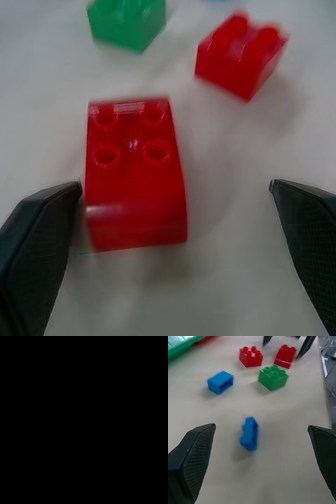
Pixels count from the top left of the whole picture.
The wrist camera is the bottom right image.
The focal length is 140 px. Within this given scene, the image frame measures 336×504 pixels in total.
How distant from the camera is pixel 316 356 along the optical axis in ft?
0.93

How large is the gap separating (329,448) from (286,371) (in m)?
0.19

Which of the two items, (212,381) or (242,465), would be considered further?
(212,381)

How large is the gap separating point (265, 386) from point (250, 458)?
11.6cm

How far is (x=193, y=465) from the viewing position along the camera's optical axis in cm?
6.5

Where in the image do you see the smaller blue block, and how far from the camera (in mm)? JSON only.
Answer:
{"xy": [249, 434], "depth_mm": 128}

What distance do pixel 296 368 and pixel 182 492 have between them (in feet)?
0.81

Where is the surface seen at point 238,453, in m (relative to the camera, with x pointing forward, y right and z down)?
(0.127, -0.012, 0.031)

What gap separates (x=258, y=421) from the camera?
0.508ft

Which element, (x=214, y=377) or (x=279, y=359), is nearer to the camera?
(x=214, y=377)

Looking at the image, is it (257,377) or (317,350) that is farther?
(317,350)

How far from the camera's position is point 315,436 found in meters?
0.09

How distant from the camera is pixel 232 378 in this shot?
0.19 meters

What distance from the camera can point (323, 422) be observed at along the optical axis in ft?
0.54

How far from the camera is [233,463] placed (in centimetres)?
11.9

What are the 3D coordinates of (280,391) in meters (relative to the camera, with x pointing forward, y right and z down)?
(0.198, 0.041, -0.040)

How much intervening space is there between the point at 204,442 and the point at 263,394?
0.13 m

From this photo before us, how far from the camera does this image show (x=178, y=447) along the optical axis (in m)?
0.07
